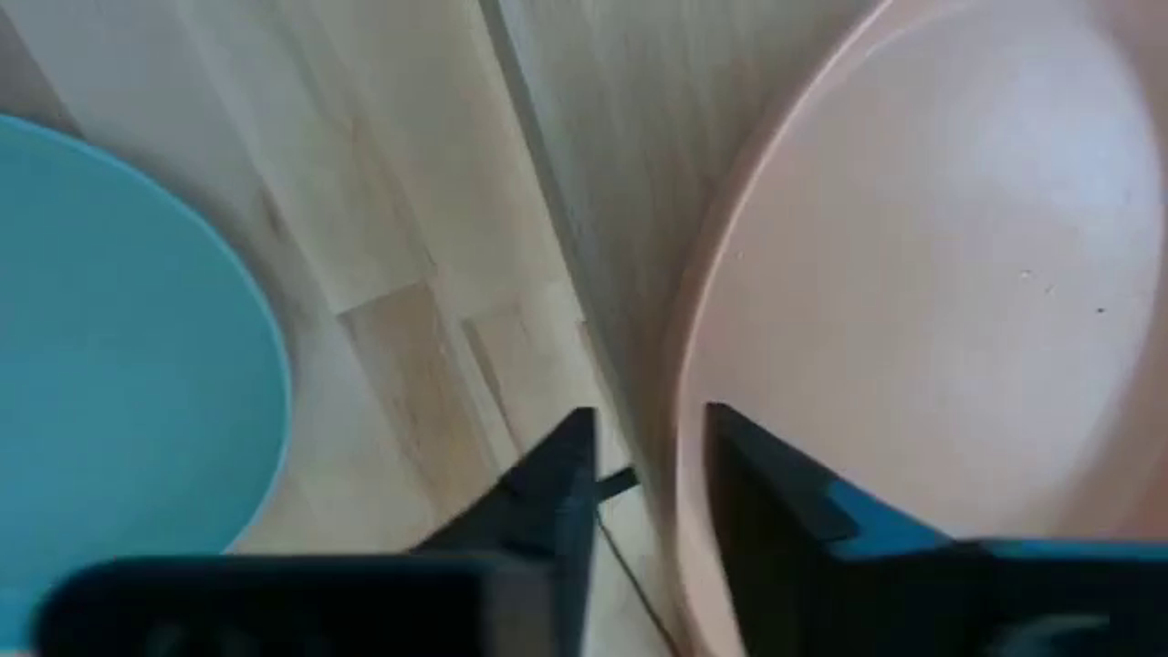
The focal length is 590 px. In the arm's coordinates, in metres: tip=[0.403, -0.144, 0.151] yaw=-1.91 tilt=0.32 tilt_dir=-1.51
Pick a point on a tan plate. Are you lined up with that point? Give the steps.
Tan plate: at (922, 322)
Going straight down, the gripper lands at: (636, 414)
Gap right in the picture: about 0.071 m
Gap up in the picture: about 0.013 m
Picture right, in the arm's axes = (cos(yaw), sin(yaw)) = (cos(-1.91), sin(-1.91)) = (-0.333, -0.943)
Picture up, in the arm's axes = (-sin(yaw), cos(yaw)) = (0.943, -0.333)
Move = gap right * picture right + gap up * picture up = 0.071 * (-0.333, -0.943) + 0.013 * (0.943, -0.333) = (-0.011, -0.071) m
Target = tip + move = (0.403, -0.144) + (-0.011, -0.071) = (0.392, -0.215) m
Length of the move = sqrt((-0.011)^2 + (-0.071)^2) = 0.072 m
Lined up (within 0.02 m)? 0.072 >= 0.02, so no
